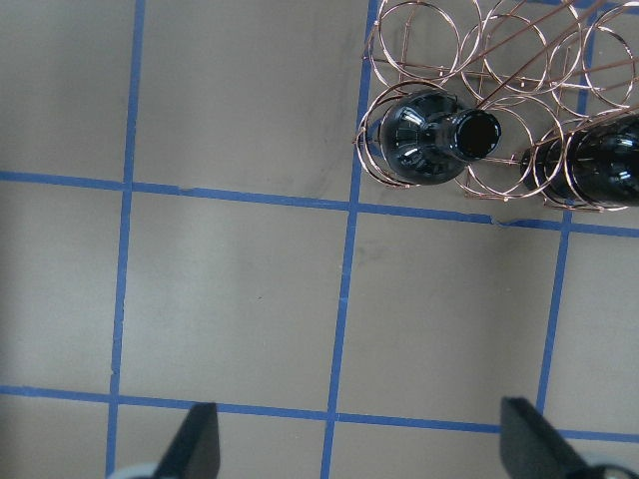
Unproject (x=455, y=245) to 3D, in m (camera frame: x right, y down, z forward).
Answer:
(0.149, 0.007, 0.515)

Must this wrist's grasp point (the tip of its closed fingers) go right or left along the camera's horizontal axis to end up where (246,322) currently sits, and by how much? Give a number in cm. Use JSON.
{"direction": "left", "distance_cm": 9.6}

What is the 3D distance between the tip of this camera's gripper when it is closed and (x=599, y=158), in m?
0.317

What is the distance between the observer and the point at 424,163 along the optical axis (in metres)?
0.333

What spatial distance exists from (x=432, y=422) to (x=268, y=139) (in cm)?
37.0

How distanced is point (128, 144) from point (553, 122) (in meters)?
0.460

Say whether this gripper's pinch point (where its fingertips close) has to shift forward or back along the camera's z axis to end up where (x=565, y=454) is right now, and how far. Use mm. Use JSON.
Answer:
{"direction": "back", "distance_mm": 49}

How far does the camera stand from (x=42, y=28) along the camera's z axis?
1.591ft

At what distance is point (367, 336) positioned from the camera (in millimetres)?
523

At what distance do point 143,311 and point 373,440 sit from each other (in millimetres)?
299

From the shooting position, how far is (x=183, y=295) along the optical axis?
0.514m

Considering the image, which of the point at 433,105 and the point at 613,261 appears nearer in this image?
the point at 433,105

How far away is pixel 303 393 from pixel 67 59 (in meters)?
0.443

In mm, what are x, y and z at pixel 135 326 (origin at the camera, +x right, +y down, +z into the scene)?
(-207, 97, 517)

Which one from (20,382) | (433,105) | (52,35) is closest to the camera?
(433,105)

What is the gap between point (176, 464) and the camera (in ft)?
0.362

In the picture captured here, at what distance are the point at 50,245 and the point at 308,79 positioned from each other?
333 millimetres

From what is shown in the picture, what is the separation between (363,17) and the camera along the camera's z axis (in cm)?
49.1

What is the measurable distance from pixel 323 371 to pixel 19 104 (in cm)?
43.9

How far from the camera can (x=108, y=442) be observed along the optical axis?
0.528 meters

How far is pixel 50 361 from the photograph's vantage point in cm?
51.8

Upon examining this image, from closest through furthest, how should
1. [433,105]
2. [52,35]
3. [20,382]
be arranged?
1. [433,105]
2. [52,35]
3. [20,382]

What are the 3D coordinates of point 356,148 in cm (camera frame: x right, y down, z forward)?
(3.8, -9.9, 50.3)

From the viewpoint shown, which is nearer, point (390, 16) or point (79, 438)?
point (390, 16)

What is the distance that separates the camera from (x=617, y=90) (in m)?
0.505

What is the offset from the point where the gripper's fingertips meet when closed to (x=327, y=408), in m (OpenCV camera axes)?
(-0.004, 0.135, 0.369)

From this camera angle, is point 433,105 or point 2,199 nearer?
point 433,105
